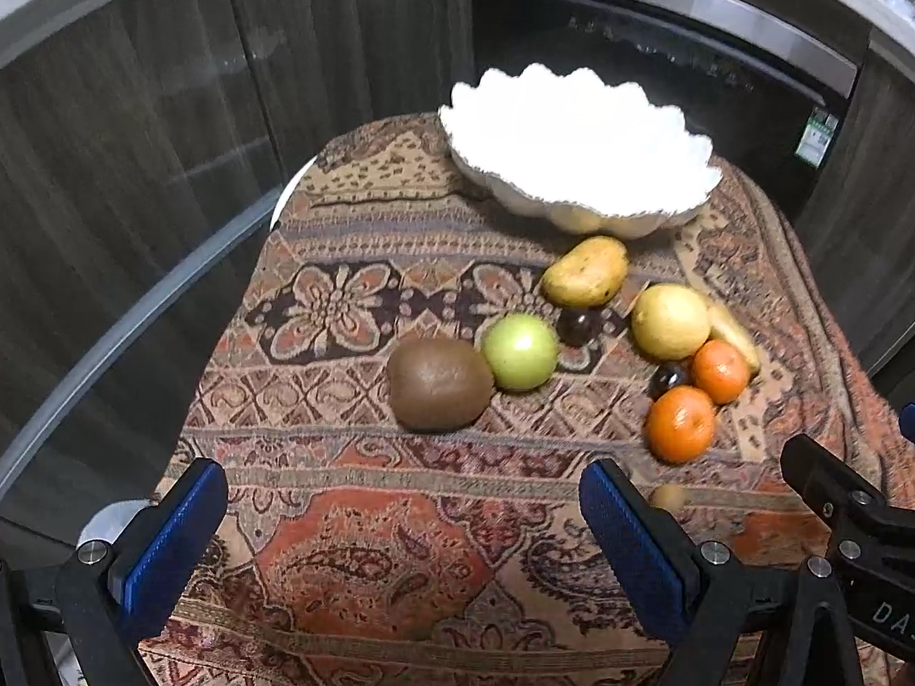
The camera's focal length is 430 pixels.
From the camera's view, which side of the brown kiwi should I push, left or right, to slide it toward the mango?
Options: right | left
left
If the green apple tows the yellow lemon behind it, which way is the pair heading in the image, right or left?
Options: left | right
left
Which piece, left or right, would the mango land in if the picture were sliced top to bottom at a point between the mango and the brown kiwi?
Options: left | right
right
Suppose the image is rotated so its right edge becomes the top edge. Would the green apple be above or below the yellow lemon?
Options: above | below
below
